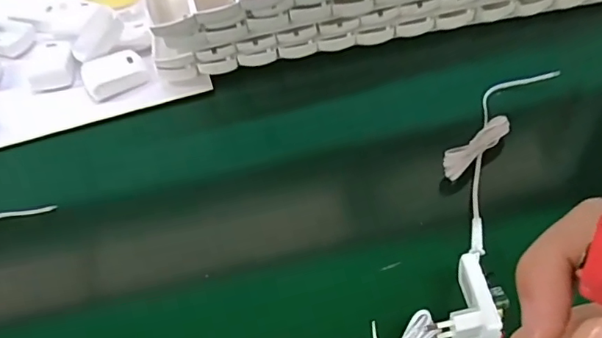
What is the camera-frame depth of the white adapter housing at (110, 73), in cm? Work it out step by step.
Edge pixels: (84, 88), (145, 62)
Actual size across the line of sight ≈ 6.5 cm
Apparent size = √((145 − 84)² + (88 − 62)²) = 66 px
Focal length ≈ 530 px
Depth = focal length × actual size / apparent size = 530 × 6.5 / 66 = 52.2 cm
